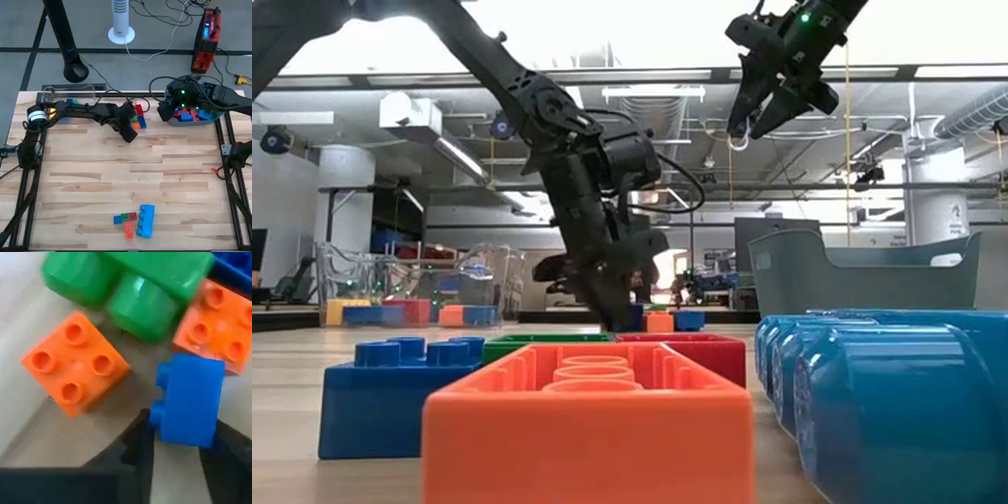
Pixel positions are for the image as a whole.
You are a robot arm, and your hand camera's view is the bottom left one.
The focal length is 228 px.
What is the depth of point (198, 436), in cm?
7.7
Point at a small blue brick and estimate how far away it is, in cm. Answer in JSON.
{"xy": [189, 398], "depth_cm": 7.7}
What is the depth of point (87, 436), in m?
0.11
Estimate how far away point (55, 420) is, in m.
0.10
